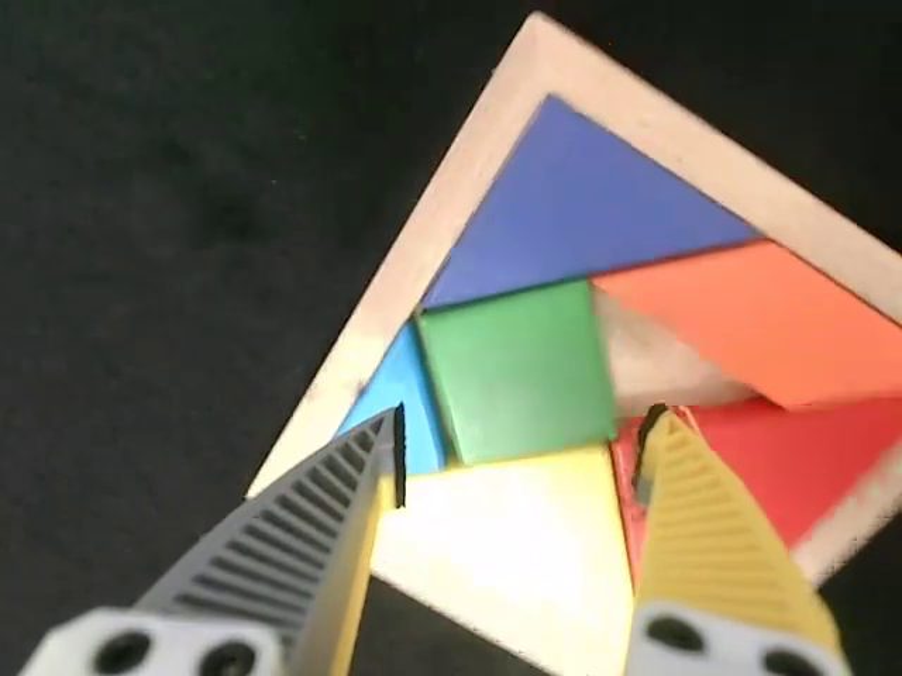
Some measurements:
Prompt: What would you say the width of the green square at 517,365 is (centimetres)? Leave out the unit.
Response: 3.6

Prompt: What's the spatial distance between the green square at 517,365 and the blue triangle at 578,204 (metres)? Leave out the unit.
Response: 0.034

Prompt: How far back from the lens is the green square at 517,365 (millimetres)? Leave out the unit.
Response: 133

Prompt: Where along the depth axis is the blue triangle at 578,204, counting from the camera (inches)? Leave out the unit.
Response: 4.8

